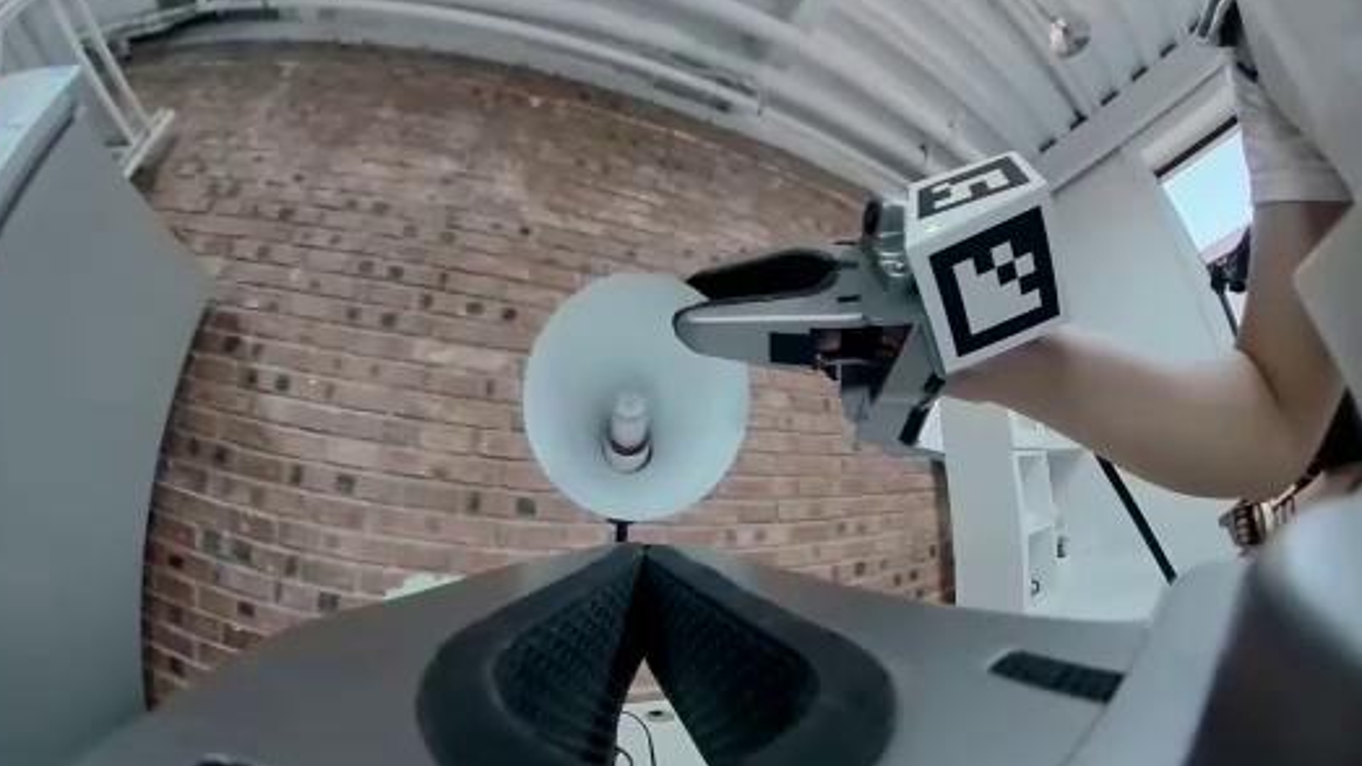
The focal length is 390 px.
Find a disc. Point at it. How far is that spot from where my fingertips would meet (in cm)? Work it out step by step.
Where the fingertips would meet: pixel (664, 532), depth ≈ 11.0 cm
Disc: pixel (608, 345), depth ≈ 25.0 cm
Forward = object depth - fingertip depth = 25.0 - 11.0 = 14.0 cm
Right of the fingertips ≈ -2.7 cm
Down from the fingertips ≈ -5.8 cm
Straight-line distance = sqrt(forward^2 + right^2 + down^2) = sqrt(14.0^2 + (-2.7)^2 + (-5.8)^2) = 15.4 cm
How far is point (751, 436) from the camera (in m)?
0.966
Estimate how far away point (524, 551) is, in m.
0.710
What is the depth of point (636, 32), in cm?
104.8
